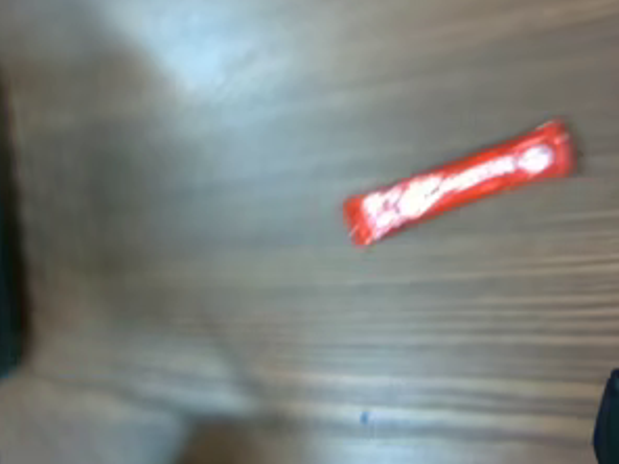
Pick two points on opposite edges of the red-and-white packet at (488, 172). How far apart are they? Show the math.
Real size ≈ 15.8 cm
Edge pixels: (348, 222), (569, 144)
Size in the image = √((569 − 348)² + (222 − 144)²) = 234 px
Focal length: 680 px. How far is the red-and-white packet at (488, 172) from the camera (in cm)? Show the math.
Depth = focal length × real size ÷ size in the image = 680 × 15.8 ÷ 234 = 45.9 cm
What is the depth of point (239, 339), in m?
0.546
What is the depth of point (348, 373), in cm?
50.1
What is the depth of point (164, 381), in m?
0.585
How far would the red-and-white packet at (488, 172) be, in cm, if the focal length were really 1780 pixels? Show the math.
Depth = focal length × real size ÷ size in the image = 1780 × 15.8 ÷ 234 = 120.2 cm
